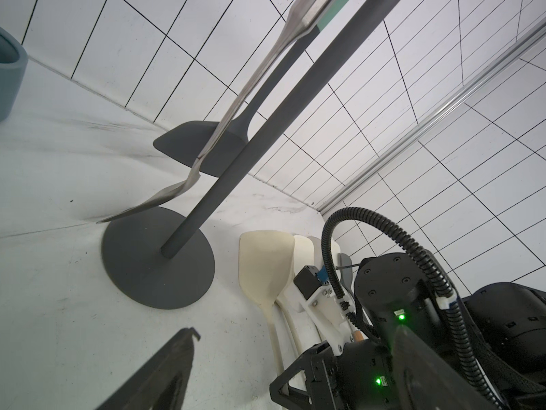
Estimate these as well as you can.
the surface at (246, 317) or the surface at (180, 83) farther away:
surface at (180, 83)
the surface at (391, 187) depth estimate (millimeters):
787
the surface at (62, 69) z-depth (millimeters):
377
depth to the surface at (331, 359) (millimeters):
228
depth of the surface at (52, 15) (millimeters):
335
